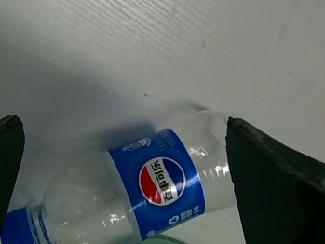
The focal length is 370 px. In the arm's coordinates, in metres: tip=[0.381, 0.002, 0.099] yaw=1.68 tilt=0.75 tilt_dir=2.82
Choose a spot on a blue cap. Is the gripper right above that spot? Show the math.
Blue cap: pixel (19, 237)
Going straight down, the gripper lands at: (79, 83)
Gap right in the picture ≈ -0.043 m
Gap up in the picture ≈ -0.079 m
Picture right, in the arm's axes = (cos(yaw), sin(yaw)) = (cos(1.68), sin(1.68)) = (-0.109, 0.994)
Picture up, in the arm's axes = (-sin(yaw), cos(yaw)) = (-0.994, -0.109)
Move = gap right * picture right + gap up * picture up = -0.043 * (-0.109, 0.994) + (-0.079) * (-0.994, -0.109) = (0.083, -0.034) m
Goal = tip + move = (0.381, 0.002) + (0.083, -0.034) = (0.464, -0.032) m
Distance to move = sqrt(0.083^2 + (-0.034)^2) = 0.090 m
Lined up (within 0.02 m)? 0.090 >= 0.02, so no
